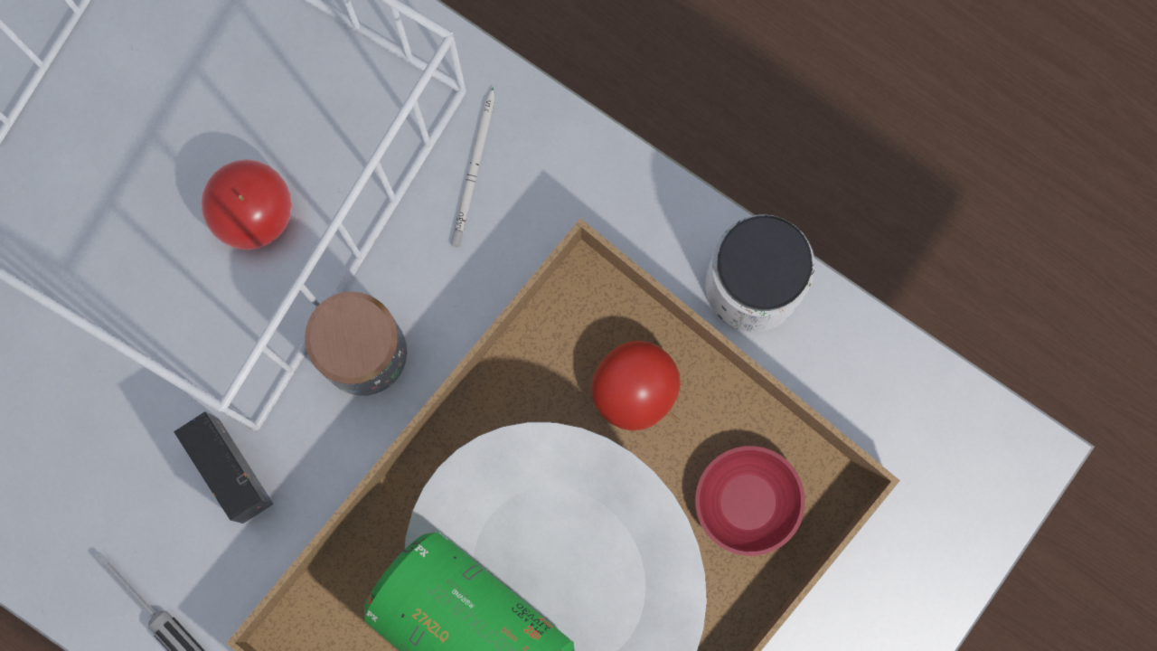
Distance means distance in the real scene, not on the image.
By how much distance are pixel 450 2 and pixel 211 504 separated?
2.788ft

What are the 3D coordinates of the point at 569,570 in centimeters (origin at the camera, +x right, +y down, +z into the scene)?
(-0.6, 17.6, 210.8)

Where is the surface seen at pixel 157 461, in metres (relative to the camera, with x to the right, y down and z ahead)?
(-0.315, 0.102, 2.192)

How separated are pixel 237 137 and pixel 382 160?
0.366ft

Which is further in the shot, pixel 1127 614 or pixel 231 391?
pixel 1127 614

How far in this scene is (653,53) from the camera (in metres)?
2.887

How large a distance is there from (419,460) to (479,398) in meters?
0.064

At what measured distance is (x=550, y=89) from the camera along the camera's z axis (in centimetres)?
221.9

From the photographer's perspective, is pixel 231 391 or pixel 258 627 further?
pixel 258 627

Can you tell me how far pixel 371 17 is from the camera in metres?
2.225

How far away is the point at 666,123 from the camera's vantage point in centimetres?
288.1

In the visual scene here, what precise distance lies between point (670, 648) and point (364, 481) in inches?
9.90

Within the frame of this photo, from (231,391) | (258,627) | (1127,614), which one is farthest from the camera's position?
(1127,614)

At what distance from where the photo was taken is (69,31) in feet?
7.276

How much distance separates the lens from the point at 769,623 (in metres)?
2.170

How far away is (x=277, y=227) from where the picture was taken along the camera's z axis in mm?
2165

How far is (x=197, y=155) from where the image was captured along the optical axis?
2.215 meters
